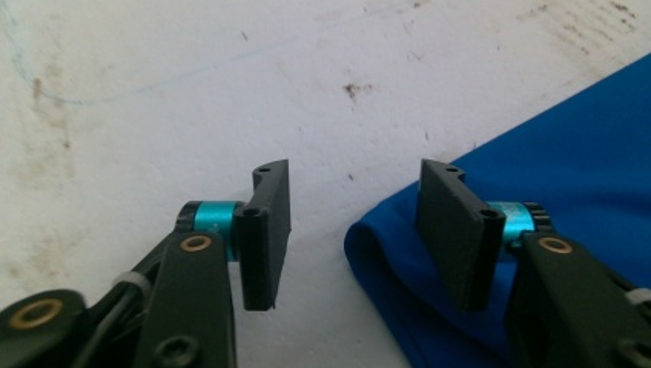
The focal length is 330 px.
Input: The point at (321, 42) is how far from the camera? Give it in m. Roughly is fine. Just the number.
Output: 0.16
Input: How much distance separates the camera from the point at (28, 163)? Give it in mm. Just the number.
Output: 119
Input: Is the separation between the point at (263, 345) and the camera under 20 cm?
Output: yes
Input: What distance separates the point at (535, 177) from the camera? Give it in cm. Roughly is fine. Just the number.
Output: 12
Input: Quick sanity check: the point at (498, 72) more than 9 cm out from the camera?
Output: yes
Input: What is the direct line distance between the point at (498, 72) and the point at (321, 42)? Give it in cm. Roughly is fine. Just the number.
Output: 9
